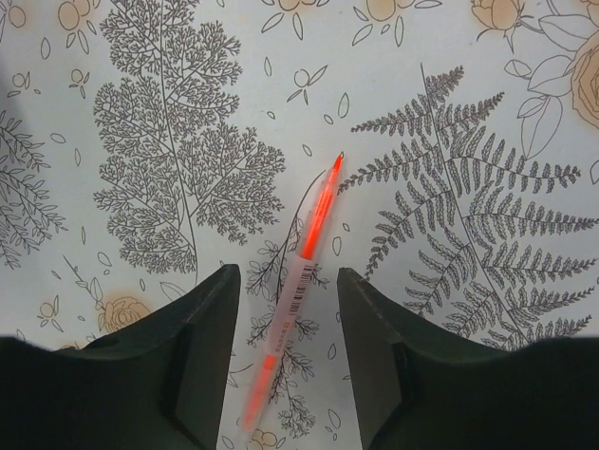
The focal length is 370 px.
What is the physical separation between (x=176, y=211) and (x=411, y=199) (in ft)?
0.345

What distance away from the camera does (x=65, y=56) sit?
0.162m

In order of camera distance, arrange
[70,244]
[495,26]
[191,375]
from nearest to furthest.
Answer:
[191,375] < [495,26] < [70,244]

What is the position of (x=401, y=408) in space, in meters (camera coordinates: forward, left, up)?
(0.067, -0.018, -0.033)

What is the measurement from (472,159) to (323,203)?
65mm

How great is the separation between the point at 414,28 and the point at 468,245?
92mm

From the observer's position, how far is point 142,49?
0.159 meters

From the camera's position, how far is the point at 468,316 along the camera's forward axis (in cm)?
16.8

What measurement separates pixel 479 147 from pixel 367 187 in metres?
0.048

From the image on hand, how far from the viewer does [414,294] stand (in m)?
0.168

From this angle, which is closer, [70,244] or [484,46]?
[484,46]

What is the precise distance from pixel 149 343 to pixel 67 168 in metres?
0.135

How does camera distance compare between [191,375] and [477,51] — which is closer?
[191,375]

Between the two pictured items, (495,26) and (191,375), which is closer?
(191,375)

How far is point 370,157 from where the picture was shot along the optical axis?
15.9cm

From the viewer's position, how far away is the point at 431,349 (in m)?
0.070

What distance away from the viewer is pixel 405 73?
0.152 meters

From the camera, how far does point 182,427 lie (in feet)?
0.247

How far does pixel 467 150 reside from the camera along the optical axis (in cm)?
15.5

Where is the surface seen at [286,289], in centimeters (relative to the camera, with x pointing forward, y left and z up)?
(16.4, 0.6, -2.8)

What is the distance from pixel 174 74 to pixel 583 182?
177 mm

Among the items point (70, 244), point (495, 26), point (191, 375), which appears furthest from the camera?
point (70, 244)

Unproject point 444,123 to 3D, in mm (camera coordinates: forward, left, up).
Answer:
(154, -60, 42)
